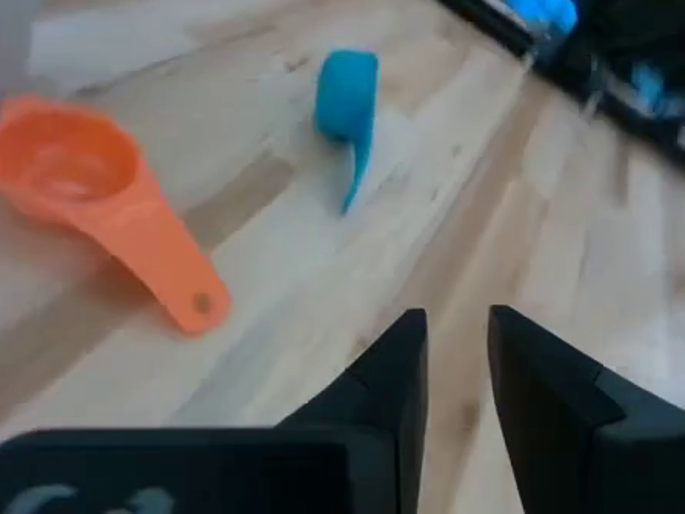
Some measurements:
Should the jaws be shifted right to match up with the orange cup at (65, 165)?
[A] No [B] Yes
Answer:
A
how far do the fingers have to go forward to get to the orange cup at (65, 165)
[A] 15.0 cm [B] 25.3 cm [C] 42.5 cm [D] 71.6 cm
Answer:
A
